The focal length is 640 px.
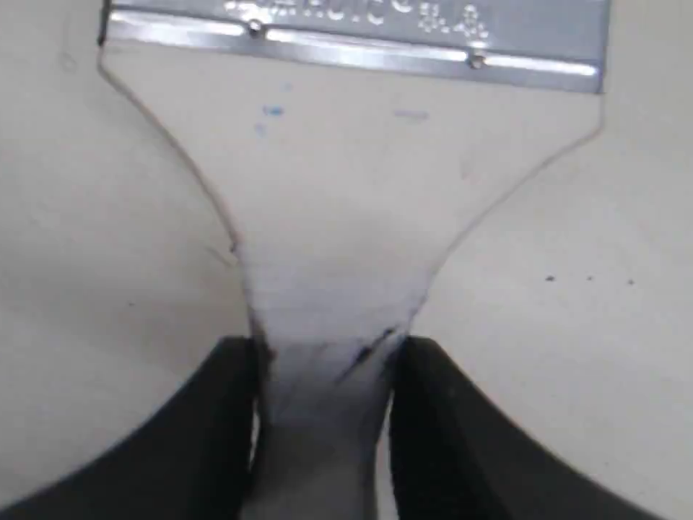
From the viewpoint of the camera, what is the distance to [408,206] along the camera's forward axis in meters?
0.107

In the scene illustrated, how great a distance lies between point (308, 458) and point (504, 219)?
0.098 m

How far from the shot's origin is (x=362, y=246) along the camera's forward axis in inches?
4.16

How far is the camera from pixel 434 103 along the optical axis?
0.107 metres

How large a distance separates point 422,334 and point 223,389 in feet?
0.298

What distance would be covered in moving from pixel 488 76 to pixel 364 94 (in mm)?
21

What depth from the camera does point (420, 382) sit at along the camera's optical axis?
99 millimetres

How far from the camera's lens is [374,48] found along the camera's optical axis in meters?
0.105

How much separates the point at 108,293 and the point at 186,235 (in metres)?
0.025

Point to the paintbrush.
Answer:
(349,181)

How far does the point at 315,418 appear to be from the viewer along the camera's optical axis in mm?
104

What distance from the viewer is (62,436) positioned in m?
0.163

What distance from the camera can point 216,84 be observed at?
102 mm

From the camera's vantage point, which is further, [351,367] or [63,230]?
[63,230]

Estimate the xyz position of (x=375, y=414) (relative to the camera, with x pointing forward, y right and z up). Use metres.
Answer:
(0.107, 0.005, -0.025)

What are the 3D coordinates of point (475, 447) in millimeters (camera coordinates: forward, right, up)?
(81, 16, -23)

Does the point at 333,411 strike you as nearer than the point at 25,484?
Yes
